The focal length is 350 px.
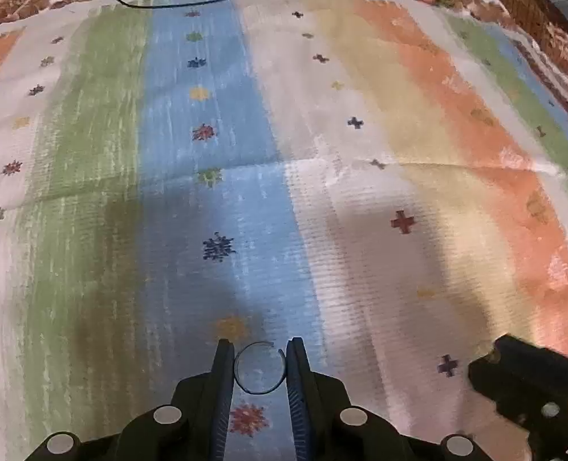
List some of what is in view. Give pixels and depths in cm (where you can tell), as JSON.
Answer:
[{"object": "striped cloth", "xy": [368, 186], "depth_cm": 28.2}, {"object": "thin ring", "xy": [259, 370]}]

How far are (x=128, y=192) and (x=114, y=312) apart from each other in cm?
9.7

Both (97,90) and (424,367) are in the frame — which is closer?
(424,367)

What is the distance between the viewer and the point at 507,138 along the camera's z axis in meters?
0.369

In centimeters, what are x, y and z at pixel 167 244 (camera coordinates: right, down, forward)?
(-8.1, 0.9, 23.6)

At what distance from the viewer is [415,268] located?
25.1cm

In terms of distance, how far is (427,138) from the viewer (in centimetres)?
32.9

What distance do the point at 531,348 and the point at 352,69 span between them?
0.349m

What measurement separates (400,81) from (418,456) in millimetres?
407

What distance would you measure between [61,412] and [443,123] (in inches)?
16.99

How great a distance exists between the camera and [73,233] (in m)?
0.228

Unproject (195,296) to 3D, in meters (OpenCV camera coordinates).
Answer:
(-0.058, 0.042, 0.220)

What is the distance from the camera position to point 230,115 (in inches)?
12.13

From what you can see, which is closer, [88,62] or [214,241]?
[214,241]

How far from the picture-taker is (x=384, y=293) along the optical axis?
0.779 feet

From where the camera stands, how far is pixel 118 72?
12.92 inches

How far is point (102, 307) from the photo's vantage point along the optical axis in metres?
0.204

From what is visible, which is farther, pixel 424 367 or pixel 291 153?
pixel 291 153
